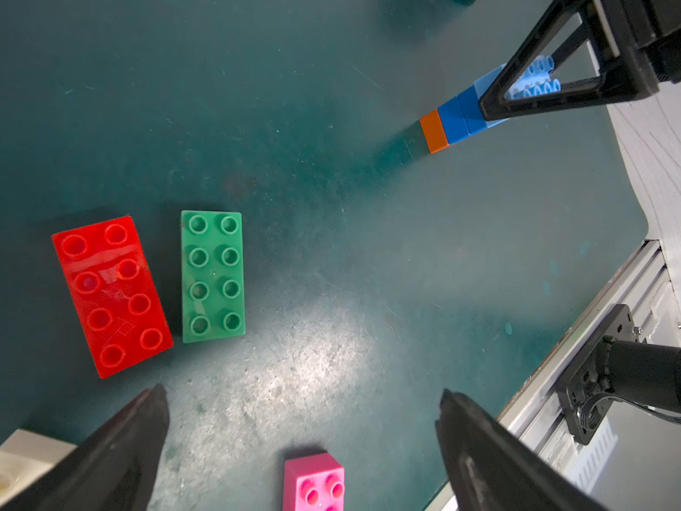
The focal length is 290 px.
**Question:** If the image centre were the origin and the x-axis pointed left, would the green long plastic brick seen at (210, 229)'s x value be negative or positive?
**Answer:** Positive.

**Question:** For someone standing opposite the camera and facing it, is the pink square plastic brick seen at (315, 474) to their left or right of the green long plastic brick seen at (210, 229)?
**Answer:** Left.

